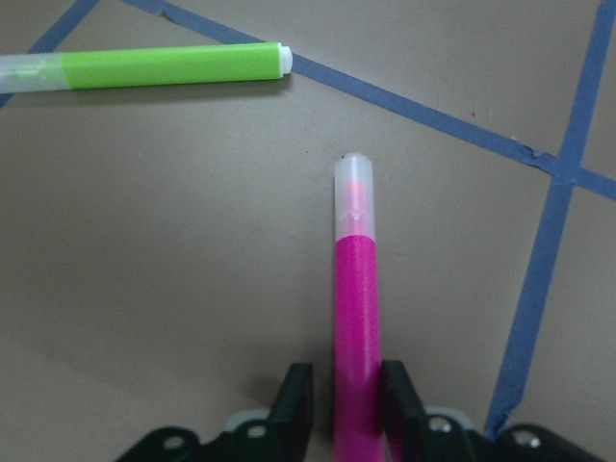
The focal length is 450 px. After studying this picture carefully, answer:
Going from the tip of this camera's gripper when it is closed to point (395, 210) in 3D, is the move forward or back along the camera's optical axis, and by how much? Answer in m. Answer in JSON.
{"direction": "forward", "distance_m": 0.026}

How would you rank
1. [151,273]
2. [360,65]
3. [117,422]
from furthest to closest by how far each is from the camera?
[360,65] → [151,273] → [117,422]

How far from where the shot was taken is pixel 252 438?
111 mm

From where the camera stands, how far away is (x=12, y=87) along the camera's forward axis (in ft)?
0.63

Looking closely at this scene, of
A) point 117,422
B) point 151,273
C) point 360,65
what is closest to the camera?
point 117,422

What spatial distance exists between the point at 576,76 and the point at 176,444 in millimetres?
235

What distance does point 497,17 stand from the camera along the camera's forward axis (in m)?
0.23

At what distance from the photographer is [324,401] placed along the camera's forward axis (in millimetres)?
156

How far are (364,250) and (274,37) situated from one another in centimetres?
12.1

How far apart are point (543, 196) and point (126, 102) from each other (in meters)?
0.19

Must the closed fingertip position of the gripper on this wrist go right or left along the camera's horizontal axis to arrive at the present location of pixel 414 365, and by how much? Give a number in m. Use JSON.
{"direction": "right", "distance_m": 0.026}

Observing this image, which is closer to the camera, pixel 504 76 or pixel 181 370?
pixel 181 370

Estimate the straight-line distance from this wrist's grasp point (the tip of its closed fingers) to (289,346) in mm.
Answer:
25

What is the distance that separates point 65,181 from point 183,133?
5.2 centimetres

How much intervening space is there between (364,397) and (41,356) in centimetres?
11.3

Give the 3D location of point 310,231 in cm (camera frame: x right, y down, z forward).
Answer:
(0.0, 0.0, 18.0)

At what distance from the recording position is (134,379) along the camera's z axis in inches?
6.13

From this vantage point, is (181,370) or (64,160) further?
(64,160)

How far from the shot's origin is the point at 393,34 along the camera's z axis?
22.4 cm

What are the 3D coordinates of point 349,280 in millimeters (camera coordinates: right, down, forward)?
(15, 18, 164)

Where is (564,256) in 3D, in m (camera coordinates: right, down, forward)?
(0.103, 0.010, 0.181)

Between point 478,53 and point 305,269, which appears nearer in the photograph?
point 305,269

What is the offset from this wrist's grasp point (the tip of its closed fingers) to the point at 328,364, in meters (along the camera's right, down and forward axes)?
(-0.005, -0.010, 0.000)

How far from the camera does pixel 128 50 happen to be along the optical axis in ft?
0.64

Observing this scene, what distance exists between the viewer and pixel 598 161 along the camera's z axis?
0.20m

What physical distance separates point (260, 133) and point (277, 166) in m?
0.02

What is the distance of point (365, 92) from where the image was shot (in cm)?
20.8
